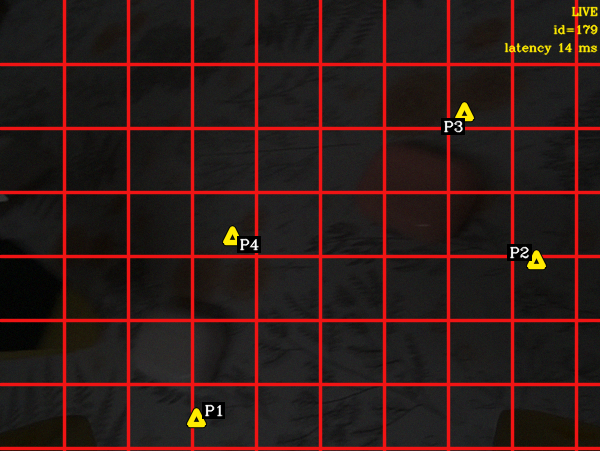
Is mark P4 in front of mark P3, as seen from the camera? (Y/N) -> N
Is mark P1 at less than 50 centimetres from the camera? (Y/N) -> Y
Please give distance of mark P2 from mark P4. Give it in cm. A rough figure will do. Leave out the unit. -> 18
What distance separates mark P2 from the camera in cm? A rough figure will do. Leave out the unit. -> 22
